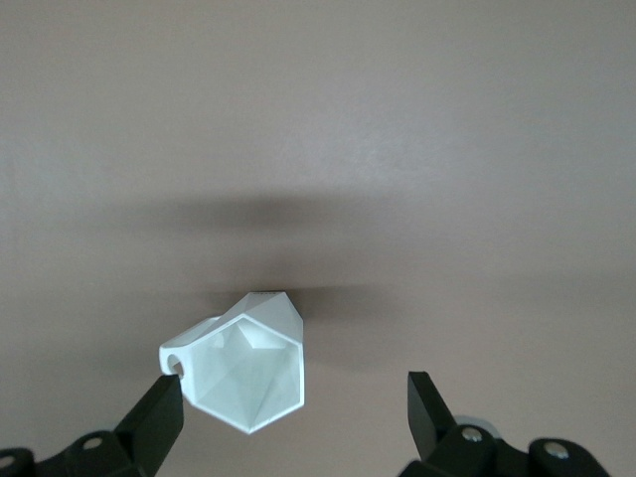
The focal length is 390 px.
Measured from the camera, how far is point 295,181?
336 mm

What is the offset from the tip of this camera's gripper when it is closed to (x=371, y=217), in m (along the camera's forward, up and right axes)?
(0.176, 0.080, 0.055)

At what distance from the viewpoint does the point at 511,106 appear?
1.065 ft

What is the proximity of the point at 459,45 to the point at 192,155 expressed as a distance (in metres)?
0.24

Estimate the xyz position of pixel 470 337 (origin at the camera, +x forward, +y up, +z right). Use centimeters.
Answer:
(35.3, -9.0, 13.8)

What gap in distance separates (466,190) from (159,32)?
294 millimetres

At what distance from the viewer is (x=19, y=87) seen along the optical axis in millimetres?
328

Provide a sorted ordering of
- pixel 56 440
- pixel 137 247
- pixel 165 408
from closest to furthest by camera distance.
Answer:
1. pixel 165 408
2. pixel 137 247
3. pixel 56 440

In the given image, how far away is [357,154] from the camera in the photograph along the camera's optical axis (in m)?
0.33

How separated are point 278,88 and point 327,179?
0.09 metres

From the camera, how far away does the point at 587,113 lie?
0.32 m

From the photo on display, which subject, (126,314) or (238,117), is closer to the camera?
(238,117)

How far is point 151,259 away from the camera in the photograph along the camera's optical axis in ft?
1.14

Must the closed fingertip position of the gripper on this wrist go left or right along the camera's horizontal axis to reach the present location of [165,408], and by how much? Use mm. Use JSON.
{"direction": "left", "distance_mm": 43}

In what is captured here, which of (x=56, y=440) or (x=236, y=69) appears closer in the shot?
(x=236, y=69)

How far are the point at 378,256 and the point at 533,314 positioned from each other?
0.501 ft

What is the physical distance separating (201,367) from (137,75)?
0.25 m

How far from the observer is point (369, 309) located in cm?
35.2

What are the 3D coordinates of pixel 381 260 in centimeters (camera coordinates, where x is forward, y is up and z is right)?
(34.5, -1.9, 5.4)

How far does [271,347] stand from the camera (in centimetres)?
34.4

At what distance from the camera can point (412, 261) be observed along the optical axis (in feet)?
1.13

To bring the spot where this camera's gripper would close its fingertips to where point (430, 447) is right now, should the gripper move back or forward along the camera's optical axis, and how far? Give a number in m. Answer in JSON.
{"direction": "back", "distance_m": 0.048}

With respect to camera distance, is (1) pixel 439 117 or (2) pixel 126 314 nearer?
(1) pixel 439 117

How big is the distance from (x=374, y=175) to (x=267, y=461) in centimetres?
29.2

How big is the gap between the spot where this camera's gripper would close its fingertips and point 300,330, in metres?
0.15

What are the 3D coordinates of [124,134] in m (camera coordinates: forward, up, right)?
(0.332, 0.092, -0.170)

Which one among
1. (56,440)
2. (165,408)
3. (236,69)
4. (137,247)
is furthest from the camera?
(56,440)
